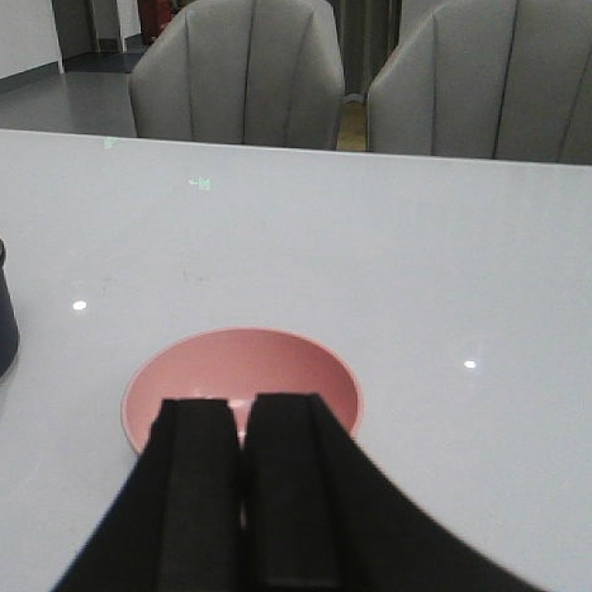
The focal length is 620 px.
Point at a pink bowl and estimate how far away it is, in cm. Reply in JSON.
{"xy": [235, 364], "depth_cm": 41.3}
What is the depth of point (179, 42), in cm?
136.1
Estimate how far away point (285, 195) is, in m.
0.759
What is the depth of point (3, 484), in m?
0.377
